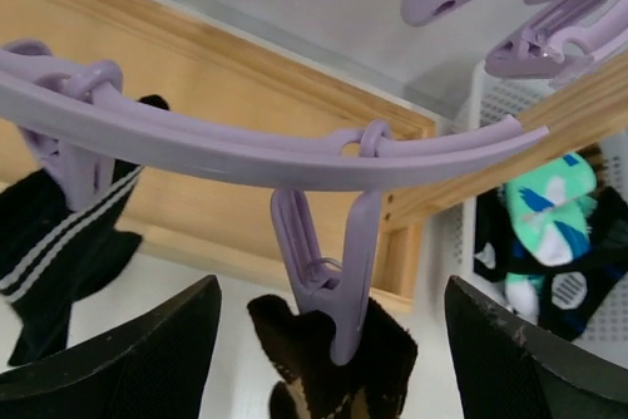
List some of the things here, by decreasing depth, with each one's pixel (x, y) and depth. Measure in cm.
teal sock: [523, 291], 57.7 cm
teal sock: [548, 218], 56.7 cm
black patterned sock: [494, 235], 56.4 cm
purple plastic drying hanger: [319, 282], 14.9 cm

